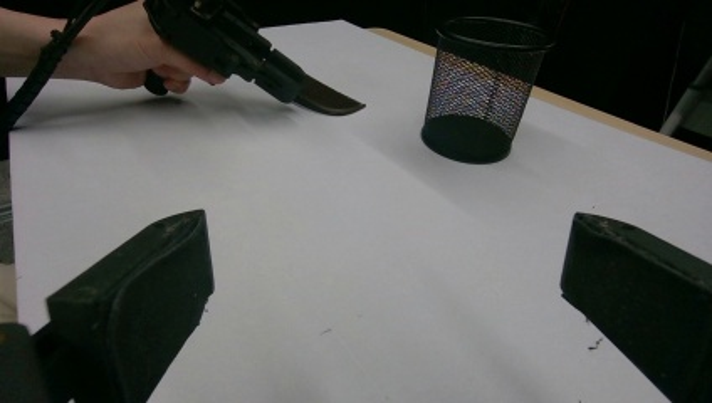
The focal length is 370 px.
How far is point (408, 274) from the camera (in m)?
0.21
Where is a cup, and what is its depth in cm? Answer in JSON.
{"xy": [492, 49], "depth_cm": 25.5}
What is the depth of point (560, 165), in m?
0.32
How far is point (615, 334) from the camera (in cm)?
7.7
